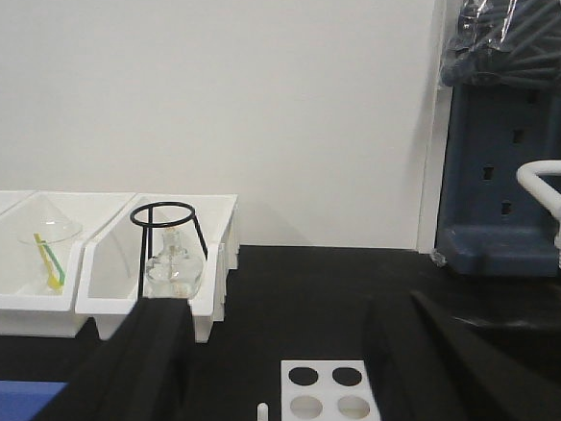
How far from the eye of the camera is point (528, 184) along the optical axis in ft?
1.75

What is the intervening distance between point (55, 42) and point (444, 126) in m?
0.60

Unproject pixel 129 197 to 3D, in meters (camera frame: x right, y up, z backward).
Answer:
(-0.234, 0.020, -0.738)

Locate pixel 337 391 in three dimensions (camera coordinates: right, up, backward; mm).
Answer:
(43, -135, -359)

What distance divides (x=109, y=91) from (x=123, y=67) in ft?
0.15

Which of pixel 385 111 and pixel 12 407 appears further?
pixel 385 111

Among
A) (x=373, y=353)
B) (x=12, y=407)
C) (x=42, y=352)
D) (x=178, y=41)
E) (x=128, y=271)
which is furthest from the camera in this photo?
(x=178, y=41)

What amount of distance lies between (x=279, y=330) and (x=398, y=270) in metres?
0.24

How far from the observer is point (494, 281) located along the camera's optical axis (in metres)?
0.70

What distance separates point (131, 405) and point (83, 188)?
79.5 centimetres

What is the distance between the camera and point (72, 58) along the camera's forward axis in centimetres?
72.6

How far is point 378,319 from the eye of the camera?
99 millimetres

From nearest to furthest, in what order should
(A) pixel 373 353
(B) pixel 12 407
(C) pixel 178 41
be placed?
(A) pixel 373 353, (B) pixel 12 407, (C) pixel 178 41

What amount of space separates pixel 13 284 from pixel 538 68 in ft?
2.46

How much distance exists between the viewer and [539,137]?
0.69 metres

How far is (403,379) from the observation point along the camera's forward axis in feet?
0.27

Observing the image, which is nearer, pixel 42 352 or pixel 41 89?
pixel 42 352

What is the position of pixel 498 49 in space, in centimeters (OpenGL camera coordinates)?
(27.0, 20.0, -59.0)

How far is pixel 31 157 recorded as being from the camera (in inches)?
31.04

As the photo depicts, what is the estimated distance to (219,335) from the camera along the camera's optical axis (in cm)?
58.0

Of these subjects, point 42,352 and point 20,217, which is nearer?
point 42,352

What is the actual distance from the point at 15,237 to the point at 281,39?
1.544 feet

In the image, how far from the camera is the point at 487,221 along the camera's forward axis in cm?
74.3
